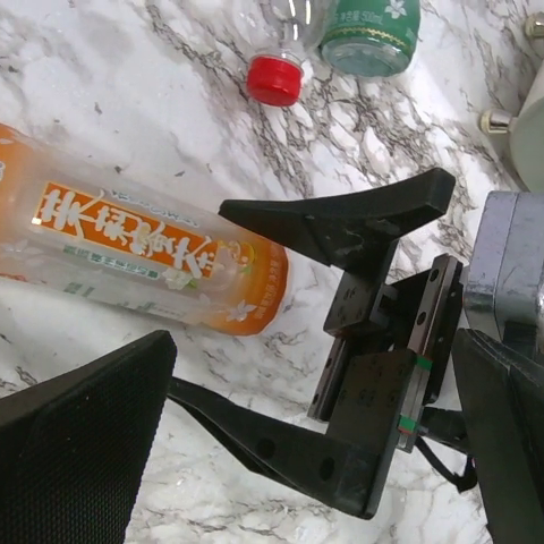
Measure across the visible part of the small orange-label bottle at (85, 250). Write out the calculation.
Actual size ≈ 5.9 cm
Endpoints: (73, 293), (109, 173)
Apparent size = √((109 - 73)² + (293 - 173)²) = 125 px
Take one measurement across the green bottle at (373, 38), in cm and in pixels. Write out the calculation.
Actual size ≈ 6.0 cm
Endpoints: (323, 38), (416, 38)
Apparent size = 416 - 323 = 93 px
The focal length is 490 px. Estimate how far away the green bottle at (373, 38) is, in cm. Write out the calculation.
Distance from the camera = focal length · actual size / apparent size = 490 · 6.0 / 93 = 31.6 cm
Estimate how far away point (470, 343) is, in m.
0.135
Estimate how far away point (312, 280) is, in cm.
36.8
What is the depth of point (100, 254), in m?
0.218
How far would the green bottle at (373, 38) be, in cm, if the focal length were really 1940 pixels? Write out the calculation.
Distance from the camera = focal length · actual size / apparent size = 1940 · 6.0 / 93 = 125.2 cm
